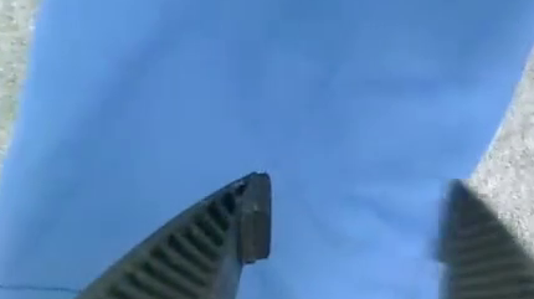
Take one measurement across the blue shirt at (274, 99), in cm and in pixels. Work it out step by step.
Real span ≈ 14.6 cm
Opposite edges: (33, 43), (486, 150)
Span in pixels = √((486 - 33)² + (150 - 43)²) = 465 px
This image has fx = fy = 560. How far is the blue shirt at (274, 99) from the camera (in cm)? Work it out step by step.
Distance = focal length · real span / span in pixels = 560 · 14.6 / 465 = 17.6 cm
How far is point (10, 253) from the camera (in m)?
0.166
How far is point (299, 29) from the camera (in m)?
0.176
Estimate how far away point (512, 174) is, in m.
0.203
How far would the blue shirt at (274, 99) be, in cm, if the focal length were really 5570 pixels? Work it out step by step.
Distance = focal length · real span / span in pixels = 5570 · 14.6 / 465 = 174.9 cm
